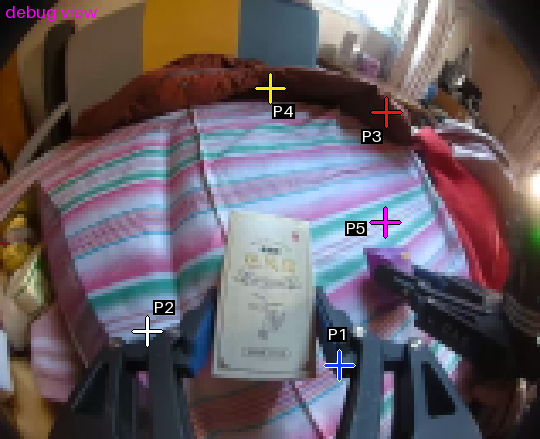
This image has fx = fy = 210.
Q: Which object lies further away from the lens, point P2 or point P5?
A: Point P5
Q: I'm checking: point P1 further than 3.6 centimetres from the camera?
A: Yes
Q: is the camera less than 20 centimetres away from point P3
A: No
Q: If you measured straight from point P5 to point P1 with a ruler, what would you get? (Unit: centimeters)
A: 21.6 centimetres
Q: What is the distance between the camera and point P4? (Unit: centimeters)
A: 32.8 centimetres
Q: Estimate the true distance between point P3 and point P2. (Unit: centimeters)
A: 50.1 centimetres
